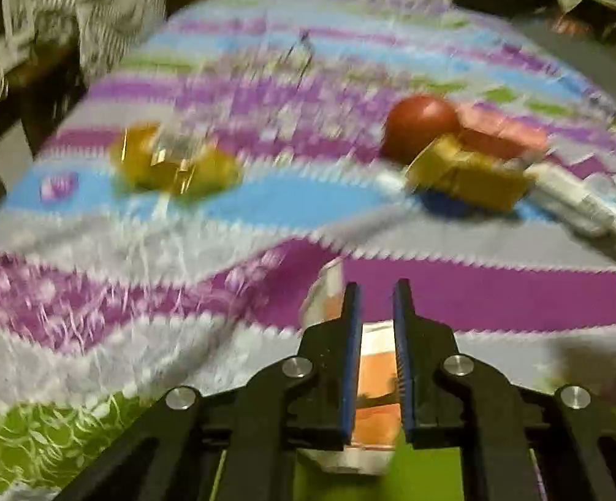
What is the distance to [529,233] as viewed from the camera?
280 mm

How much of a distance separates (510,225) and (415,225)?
88 millimetres

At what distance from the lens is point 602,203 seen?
26.2 centimetres

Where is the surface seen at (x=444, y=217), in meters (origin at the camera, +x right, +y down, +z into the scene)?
(0.110, -0.026, 0.289)

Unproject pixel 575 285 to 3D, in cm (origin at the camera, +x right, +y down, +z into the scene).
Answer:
(20.0, 3.3, 23.5)

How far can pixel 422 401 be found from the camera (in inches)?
2.88

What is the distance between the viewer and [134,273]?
230 mm

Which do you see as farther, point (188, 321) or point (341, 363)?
point (188, 321)

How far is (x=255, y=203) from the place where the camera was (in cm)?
28.2

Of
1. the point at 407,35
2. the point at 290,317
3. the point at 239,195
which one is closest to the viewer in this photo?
the point at 290,317

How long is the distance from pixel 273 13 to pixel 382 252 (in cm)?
71.7

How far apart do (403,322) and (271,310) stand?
0.128m

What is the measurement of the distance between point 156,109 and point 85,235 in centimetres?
20.2

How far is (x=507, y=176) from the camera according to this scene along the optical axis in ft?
0.892

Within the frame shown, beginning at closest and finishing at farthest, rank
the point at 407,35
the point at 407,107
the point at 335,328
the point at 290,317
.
the point at 335,328, the point at 290,317, the point at 407,107, the point at 407,35

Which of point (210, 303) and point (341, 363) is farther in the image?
point (210, 303)

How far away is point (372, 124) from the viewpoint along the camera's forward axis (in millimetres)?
392

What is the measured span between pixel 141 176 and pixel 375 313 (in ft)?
0.705

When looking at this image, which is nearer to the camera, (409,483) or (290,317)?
(409,483)

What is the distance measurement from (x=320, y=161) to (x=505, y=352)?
22.2 cm

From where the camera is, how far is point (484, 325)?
8.34 inches

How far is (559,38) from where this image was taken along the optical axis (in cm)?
99.5

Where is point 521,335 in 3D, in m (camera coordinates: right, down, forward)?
(0.130, 0.057, 0.205)
